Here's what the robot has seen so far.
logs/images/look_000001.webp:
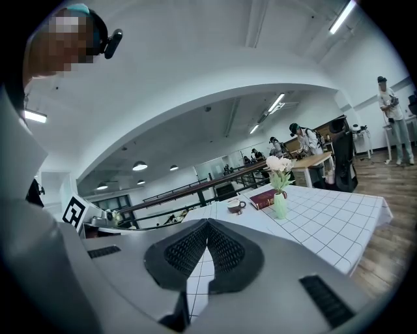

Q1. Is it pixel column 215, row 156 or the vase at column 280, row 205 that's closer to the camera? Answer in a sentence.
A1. That's the vase at column 280, row 205.

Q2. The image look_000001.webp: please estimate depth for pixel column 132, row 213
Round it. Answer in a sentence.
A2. It's 128 centimeters away.

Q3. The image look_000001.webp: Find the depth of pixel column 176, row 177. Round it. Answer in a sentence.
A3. The camera is 467 centimeters from pixel column 176, row 177.

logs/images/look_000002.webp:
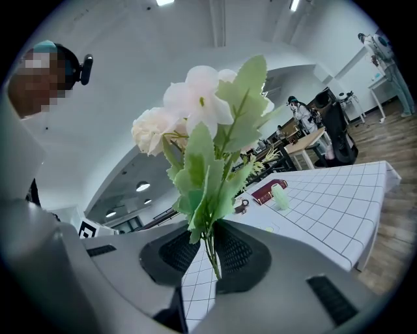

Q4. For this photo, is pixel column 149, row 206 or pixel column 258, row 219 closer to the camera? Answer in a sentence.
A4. I'd say pixel column 258, row 219.

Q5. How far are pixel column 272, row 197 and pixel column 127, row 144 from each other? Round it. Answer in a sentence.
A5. I'd say 196 centimeters.

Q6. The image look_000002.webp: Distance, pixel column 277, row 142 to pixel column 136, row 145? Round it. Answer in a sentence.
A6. It comes to 209 centimeters.

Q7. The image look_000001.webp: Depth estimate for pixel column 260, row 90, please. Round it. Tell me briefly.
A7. Roughly 135 centimeters from the viewpoint.

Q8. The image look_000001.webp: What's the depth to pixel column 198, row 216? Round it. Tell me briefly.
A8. 82 centimeters.

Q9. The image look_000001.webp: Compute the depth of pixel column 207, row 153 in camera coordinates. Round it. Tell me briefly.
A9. 479 centimeters, roughly.

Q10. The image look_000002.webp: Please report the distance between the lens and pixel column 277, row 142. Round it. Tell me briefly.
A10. Approximately 117 centimeters.

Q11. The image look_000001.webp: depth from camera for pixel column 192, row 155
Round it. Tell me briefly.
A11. Maybe 474 centimeters.

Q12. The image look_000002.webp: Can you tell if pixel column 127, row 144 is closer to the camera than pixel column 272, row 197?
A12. no

